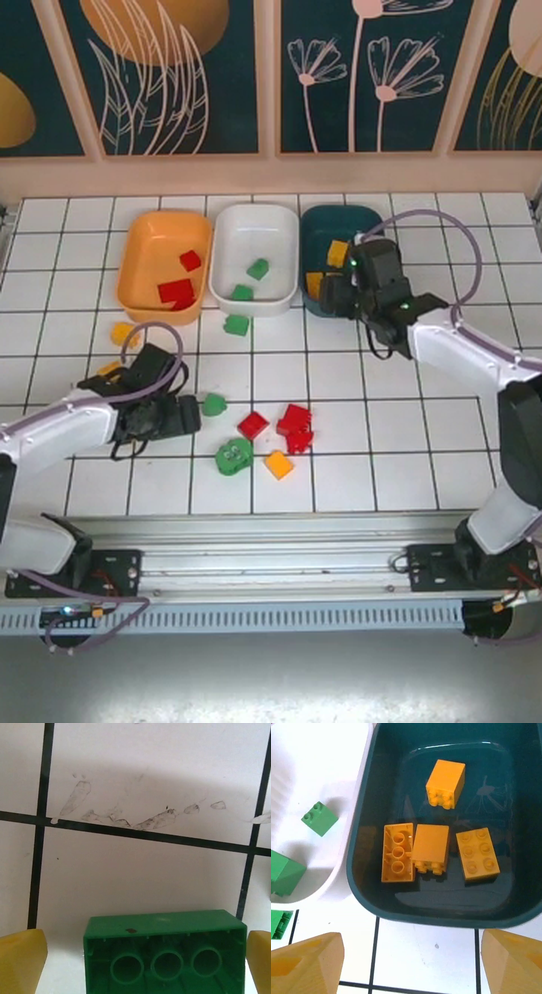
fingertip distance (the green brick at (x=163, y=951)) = 1.0 cm.
